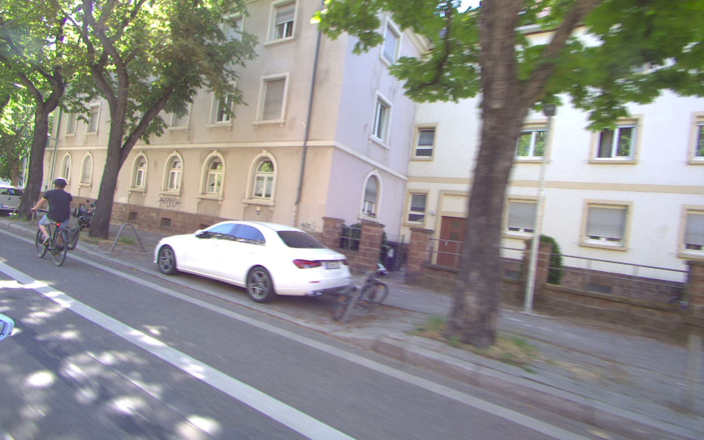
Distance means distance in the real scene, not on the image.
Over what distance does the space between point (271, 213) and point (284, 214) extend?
73cm

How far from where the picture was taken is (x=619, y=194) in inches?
505

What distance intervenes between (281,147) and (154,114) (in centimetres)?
440

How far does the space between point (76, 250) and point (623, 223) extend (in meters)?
16.2

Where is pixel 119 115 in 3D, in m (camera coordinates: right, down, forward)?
(-7.49, -3.52, 11.58)

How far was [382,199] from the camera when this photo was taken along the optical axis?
1543cm

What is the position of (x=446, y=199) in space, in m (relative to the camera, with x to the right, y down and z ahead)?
(4.17, -1.31, 16.15)

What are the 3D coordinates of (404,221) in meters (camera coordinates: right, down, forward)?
(2.43, -0.37, 17.09)

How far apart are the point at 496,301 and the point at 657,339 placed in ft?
16.0

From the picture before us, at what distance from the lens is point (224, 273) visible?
732cm

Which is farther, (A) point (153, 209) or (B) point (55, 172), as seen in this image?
(B) point (55, 172)

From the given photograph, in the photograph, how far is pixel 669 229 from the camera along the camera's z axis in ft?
39.5

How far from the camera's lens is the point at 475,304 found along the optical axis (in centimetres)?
503

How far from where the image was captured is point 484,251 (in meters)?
5.07

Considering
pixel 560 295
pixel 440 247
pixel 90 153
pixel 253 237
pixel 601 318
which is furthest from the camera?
pixel 90 153

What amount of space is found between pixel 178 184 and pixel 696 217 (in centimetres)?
1995

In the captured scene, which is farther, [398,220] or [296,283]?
[398,220]

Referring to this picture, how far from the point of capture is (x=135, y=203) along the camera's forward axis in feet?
61.6

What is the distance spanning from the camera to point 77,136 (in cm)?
2303

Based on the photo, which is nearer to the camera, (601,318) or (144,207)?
(601,318)

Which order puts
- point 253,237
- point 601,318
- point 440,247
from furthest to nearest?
1. point 440,247
2. point 601,318
3. point 253,237

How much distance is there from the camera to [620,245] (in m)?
12.9

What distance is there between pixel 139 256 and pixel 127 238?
4681 mm
